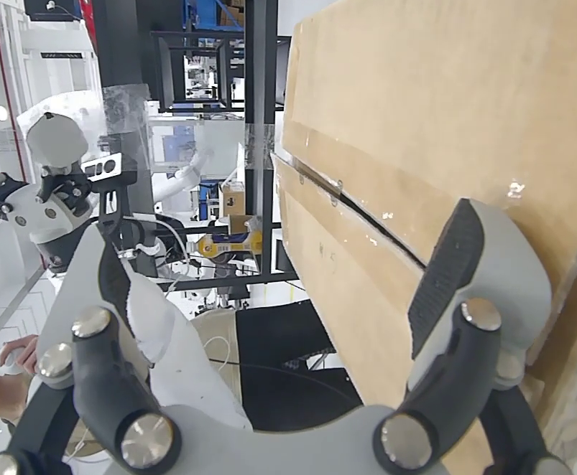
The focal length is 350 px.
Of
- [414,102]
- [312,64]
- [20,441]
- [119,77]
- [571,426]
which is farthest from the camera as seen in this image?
[119,77]

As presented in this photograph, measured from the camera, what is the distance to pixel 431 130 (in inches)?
5.09

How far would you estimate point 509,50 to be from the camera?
0.092 metres

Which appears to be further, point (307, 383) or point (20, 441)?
point (307, 383)

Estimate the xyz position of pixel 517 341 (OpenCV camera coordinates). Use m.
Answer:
(0.051, 0.024, 0.080)

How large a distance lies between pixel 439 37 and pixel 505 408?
120mm

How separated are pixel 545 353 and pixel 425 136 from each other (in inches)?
3.23

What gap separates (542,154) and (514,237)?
0.024 m

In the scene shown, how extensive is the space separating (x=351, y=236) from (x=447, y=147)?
3.68 inches

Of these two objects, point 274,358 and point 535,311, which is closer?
point 535,311

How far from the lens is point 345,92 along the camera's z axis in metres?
0.202

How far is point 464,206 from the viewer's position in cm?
9.5

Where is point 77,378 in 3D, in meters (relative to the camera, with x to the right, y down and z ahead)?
(-0.042, 0.028, 0.073)

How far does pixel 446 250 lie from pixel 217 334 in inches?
33.80

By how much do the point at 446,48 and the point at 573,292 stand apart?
9.0cm

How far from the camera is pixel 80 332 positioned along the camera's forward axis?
0.078 m

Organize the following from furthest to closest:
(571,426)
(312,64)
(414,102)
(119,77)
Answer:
1. (119,77)
2. (312,64)
3. (414,102)
4. (571,426)

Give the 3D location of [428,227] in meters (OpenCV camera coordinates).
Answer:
(0.054, -0.003, 0.136)

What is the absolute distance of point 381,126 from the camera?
164 millimetres

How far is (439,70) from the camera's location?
0.122m

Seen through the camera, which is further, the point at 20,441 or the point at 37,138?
the point at 37,138

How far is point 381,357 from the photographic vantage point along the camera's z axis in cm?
19.0

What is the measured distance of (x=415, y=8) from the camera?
0.433 feet
